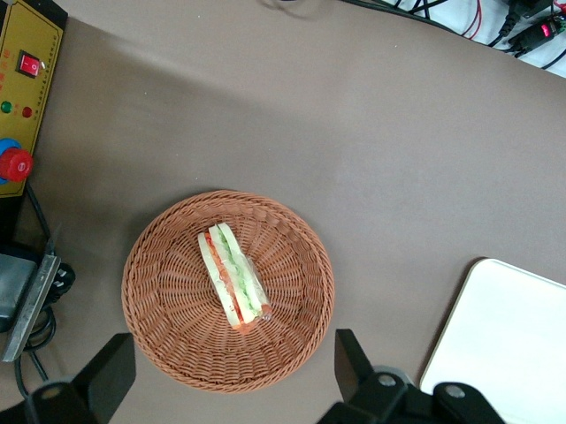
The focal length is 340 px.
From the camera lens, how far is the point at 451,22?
509 millimetres

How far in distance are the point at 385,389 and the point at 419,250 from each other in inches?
19.21

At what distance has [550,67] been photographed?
528 millimetres

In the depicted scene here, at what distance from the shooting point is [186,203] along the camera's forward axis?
457 millimetres

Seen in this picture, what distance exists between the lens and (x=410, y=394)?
4.06 inches

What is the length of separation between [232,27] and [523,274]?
0.60 metres

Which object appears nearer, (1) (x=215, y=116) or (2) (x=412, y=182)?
(1) (x=215, y=116)

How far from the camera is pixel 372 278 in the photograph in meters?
0.55

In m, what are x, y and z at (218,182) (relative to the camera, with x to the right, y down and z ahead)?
(-0.099, -0.051, 0.512)

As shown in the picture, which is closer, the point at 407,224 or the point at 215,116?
the point at 215,116

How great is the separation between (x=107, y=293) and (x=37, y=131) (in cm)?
25.1

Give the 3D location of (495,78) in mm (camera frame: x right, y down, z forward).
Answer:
(325, -214, 526)

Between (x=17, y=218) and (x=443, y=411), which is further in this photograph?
(x=17, y=218)

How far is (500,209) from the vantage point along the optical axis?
553 mm

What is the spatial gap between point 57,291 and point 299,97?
0.45m

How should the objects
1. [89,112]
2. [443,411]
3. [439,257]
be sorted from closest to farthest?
[443,411], [89,112], [439,257]

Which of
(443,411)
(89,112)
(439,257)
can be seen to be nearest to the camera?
(443,411)

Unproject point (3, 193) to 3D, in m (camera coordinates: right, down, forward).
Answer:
(-0.365, -0.031, 0.441)

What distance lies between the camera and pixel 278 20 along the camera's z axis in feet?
1.61

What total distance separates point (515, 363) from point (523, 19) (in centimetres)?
55.4

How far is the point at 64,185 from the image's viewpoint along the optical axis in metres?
0.49

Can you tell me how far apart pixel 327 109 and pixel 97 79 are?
1.089 ft

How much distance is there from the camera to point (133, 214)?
50.8cm
